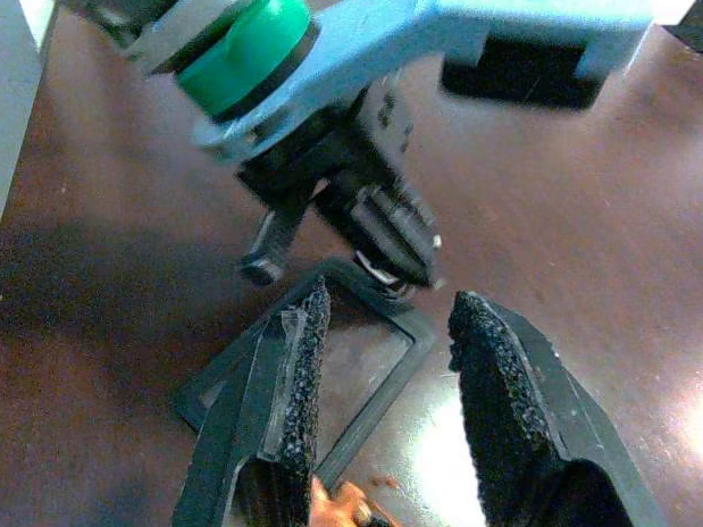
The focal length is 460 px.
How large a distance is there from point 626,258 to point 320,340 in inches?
10.69

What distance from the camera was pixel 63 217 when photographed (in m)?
0.250

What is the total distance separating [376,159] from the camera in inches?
6.30

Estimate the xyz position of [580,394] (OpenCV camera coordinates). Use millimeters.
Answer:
(37, 21, 74)

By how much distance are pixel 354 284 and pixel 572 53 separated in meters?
0.160

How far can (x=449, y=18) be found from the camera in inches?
4.06

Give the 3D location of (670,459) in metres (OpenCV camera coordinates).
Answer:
(0.144, 0.089, 0.210)

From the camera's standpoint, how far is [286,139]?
151 mm

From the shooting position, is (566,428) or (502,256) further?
(502,256)

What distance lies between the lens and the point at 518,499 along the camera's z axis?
7.2 centimetres

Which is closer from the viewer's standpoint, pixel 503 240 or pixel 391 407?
pixel 391 407

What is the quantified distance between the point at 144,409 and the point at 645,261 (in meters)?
0.297

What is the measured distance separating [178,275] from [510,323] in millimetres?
189

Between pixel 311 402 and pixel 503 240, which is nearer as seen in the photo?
pixel 311 402

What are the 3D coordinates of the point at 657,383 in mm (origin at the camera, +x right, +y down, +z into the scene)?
(154, 60, 233)

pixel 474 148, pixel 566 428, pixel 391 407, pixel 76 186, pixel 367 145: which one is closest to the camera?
pixel 566 428

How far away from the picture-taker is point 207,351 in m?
0.215

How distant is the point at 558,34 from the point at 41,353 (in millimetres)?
227

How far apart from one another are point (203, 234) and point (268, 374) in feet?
0.630

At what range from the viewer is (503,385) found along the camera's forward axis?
77 millimetres

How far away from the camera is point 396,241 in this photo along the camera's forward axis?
0.184 m

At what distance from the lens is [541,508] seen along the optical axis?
7.0 centimetres

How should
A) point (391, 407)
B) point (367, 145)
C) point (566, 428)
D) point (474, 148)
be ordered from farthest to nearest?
point (474, 148) → point (391, 407) → point (367, 145) → point (566, 428)
